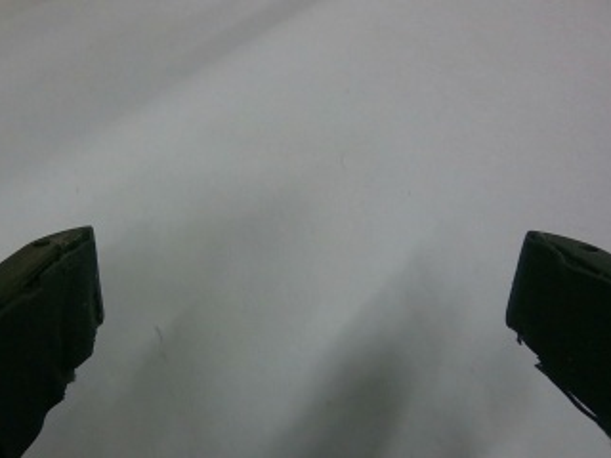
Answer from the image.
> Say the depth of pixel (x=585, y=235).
6.2 inches
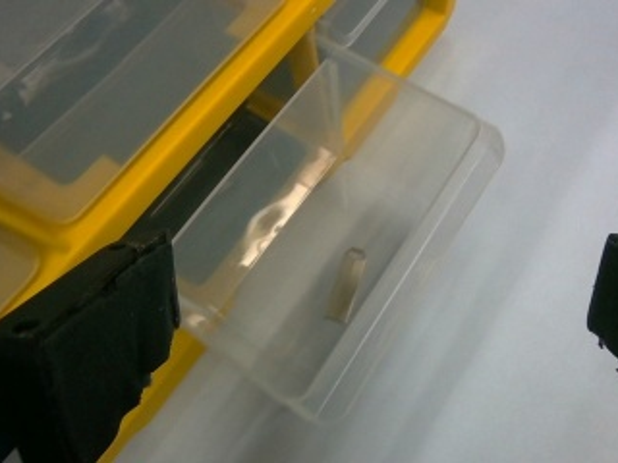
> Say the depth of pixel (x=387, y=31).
9.5 inches
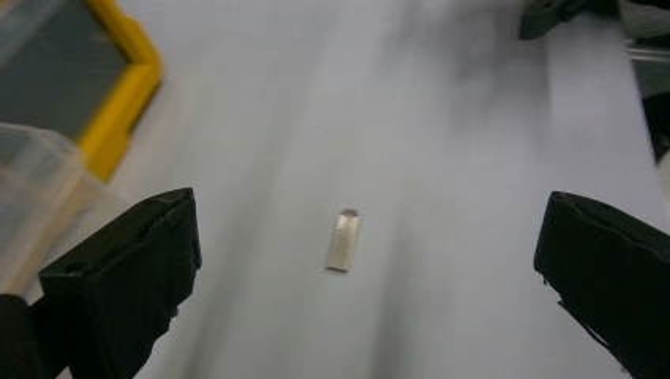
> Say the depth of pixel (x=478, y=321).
6.9 inches
